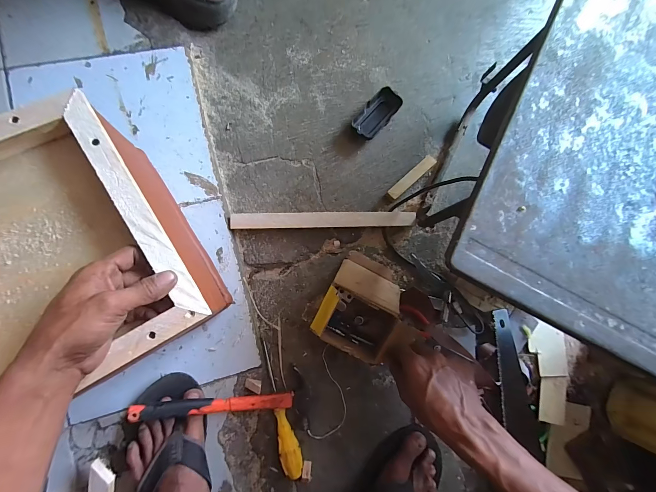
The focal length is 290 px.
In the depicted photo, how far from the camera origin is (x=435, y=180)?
54.2 cm

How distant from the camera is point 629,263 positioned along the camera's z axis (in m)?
0.303

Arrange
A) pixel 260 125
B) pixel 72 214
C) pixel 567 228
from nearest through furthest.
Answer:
1. pixel 567 228
2. pixel 72 214
3. pixel 260 125

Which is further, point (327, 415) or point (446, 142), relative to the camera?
point (446, 142)

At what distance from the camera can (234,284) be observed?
1.584 ft

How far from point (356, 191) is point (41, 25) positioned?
0.647 metres

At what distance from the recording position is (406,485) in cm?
44.0

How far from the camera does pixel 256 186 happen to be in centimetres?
52.4

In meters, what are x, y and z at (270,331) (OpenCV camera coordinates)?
(-0.101, 0.148, 0.494)

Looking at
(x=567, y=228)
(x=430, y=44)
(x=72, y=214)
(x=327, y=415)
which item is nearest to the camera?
(x=567, y=228)

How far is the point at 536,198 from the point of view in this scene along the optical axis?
0.300m

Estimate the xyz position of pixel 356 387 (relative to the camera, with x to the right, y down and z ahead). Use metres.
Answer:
(0.050, 0.248, 0.498)

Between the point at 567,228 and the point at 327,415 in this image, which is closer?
the point at 567,228

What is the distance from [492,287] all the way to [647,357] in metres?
0.183

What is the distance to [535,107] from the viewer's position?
0.314 meters

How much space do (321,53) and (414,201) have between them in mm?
351

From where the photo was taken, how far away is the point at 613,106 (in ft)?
1.061

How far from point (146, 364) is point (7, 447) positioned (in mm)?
243

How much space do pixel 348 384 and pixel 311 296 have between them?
0.544 feet

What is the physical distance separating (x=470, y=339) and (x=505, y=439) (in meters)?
0.219

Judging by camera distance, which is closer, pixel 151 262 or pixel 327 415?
pixel 151 262

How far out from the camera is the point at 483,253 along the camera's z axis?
11.28 inches

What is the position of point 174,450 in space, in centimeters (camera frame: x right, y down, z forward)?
(-21.5, 28.7, 39.8)
